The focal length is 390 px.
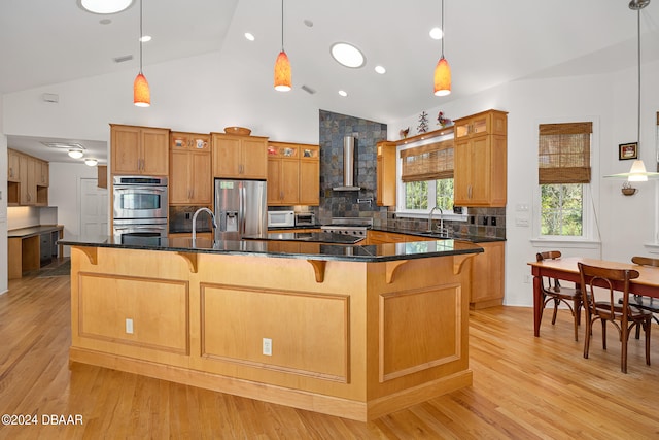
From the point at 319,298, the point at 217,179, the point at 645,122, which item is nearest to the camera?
the point at 319,298

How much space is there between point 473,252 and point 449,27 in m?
2.80

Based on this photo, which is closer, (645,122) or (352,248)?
(352,248)

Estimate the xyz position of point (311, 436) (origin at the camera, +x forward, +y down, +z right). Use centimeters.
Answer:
(217, 121, -10)

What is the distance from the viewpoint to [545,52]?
4.24m

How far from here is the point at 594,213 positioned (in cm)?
476

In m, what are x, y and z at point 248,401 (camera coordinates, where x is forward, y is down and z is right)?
(2.57, 1.20, -0.54)

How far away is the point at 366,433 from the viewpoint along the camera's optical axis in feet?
7.25

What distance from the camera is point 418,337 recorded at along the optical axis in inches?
102

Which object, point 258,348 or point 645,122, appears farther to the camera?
point 645,122

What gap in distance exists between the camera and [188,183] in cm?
625

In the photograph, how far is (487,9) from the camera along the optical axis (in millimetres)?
3838

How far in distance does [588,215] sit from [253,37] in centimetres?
522

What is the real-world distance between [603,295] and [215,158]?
578 cm

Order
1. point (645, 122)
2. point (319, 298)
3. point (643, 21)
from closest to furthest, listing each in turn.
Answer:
1. point (319, 298)
2. point (643, 21)
3. point (645, 122)

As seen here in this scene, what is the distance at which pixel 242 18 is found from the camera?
5.36 metres

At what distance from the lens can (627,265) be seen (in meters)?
3.62

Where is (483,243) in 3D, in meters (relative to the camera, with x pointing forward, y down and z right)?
(4.95, 0.30, 1.96)

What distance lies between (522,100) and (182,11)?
4344 mm

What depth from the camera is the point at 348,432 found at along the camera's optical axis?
222cm

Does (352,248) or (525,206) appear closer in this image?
(352,248)

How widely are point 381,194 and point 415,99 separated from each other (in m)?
1.82

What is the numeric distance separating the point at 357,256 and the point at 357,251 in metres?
0.15
